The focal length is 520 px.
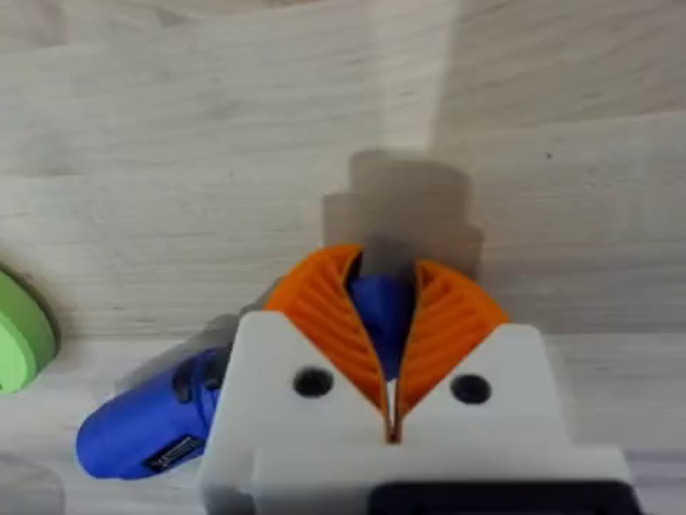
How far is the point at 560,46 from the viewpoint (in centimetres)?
15.5

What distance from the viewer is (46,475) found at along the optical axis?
38.0 cm

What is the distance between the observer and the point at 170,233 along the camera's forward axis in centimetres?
23.1

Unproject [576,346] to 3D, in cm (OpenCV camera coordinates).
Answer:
(10.1, 3.9, 21.9)

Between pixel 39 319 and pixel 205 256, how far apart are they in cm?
10.0

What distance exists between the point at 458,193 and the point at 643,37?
3.00 inches

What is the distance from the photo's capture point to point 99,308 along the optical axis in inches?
10.54

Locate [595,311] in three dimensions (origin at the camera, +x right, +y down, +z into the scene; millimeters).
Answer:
(103, 22, 208)

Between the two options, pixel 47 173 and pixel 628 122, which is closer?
pixel 628 122

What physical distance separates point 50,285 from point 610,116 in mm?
256

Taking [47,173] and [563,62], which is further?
[47,173]

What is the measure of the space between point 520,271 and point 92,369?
0.770 feet

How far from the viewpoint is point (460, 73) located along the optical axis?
0.167 metres

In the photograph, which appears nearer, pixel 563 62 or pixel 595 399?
pixel 563 62

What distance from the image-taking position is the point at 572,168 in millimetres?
176

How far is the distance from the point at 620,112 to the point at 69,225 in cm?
22.6

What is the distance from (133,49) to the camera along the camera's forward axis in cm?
18.7

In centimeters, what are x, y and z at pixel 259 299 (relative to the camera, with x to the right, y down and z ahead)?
(-3.8, 1.9, 24.2)

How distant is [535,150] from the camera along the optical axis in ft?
0.577

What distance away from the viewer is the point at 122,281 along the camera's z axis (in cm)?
25.3

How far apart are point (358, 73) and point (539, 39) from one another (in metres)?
0.059
